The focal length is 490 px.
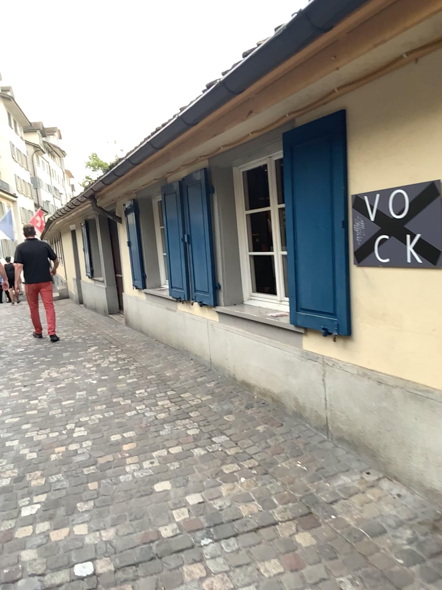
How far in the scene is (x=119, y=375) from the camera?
498 centimetres

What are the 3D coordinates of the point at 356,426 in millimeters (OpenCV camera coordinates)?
(776, 765, 2830)

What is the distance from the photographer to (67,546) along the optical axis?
2.26 meters

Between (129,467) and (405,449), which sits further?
(129,467)

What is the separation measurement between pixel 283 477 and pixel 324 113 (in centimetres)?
205

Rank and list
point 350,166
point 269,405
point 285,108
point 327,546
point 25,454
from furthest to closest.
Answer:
1. point 269,405
2. point 25,454
3. point 285,108
4. point 350,166
5. point 327,546

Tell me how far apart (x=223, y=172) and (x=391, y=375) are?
250cm

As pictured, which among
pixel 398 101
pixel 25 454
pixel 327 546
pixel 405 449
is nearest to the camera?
pixel 327 546

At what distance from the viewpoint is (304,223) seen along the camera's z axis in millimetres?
3059

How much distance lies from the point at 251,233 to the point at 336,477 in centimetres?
244

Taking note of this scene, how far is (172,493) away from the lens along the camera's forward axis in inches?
104

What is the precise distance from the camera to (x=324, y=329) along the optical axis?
298 centimetres

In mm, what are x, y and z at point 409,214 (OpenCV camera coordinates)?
(872, -366, 2283)

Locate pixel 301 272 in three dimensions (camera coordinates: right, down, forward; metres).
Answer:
(0.51, -0.14, 3.13)

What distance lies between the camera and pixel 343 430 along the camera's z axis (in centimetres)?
297

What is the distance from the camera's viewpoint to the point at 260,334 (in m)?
3.85

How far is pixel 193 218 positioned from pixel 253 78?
2.23 m

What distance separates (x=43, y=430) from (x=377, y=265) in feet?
8.72

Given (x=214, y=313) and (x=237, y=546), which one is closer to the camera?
(x=237, y=546)

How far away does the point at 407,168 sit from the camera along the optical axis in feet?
7.48

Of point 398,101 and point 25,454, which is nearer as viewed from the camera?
point 398,101

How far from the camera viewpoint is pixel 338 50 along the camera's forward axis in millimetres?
2160

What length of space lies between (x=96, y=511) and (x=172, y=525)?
17.4 inches
